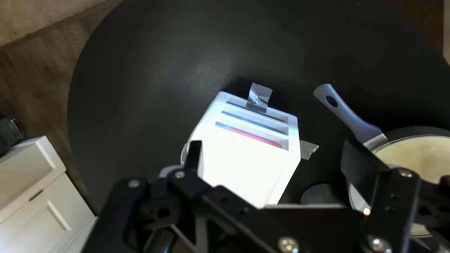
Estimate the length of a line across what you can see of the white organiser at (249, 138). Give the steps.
Actual size ≈ 19.2 cm
Edge pixels: (197, 124), (294, 170)
Size in pixels = √((294 − 197)² + (170 − 124)²) = 107 px
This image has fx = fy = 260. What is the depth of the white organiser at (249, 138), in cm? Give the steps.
Distance from the camera = focal length × actual size / size in pixels = 260 × 19.2 / 107 = 46.7 cm
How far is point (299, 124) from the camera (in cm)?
60.3
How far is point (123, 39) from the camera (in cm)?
59.4
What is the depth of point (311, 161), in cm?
64.1
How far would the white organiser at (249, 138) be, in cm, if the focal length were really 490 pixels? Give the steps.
Distance from the camera = focal length × actual size / size in pixels = 490 × 19.2 / 107 = 87.9 cm
